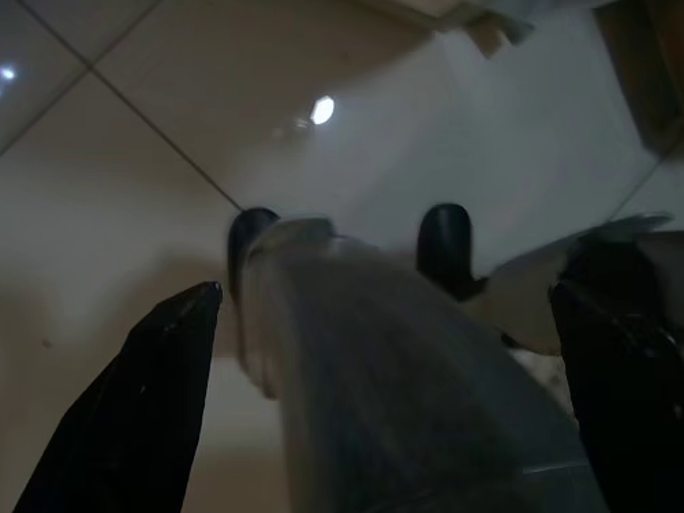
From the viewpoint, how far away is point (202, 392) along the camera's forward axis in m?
0.11

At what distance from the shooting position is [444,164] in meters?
0.65

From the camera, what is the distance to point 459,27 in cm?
63.2

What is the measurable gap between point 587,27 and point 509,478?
71.8cm

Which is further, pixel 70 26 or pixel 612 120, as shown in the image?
pixel 612 120

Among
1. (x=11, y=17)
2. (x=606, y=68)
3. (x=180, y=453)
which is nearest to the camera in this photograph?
(x=180, y=453)

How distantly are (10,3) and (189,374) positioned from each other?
0.59 m

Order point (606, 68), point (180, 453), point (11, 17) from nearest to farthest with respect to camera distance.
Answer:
1. point (180, 453)
2. point (11, 17)
3. point (606, 68)

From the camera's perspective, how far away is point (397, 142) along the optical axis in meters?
0.63

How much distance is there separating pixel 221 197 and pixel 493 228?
328 mm

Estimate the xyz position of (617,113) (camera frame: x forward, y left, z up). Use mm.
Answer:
(709, -360, 186)

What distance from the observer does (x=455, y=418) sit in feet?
0.38

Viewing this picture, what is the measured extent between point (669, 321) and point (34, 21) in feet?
1.95

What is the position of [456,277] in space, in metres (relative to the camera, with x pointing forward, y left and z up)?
(0.656, -0.136, -0.025)

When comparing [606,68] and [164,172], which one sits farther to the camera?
[606,68]

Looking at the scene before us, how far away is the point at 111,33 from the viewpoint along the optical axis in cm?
55.2

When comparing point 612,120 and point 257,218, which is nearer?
point 257,218

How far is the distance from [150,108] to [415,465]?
53.7cm

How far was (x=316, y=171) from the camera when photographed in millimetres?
609

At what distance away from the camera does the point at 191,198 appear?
580 millimetres

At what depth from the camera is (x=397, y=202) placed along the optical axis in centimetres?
63.9

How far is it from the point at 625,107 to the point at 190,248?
1.891 feet

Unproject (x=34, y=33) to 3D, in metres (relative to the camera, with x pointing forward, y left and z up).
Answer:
(0.538, 0.298, 0.217)
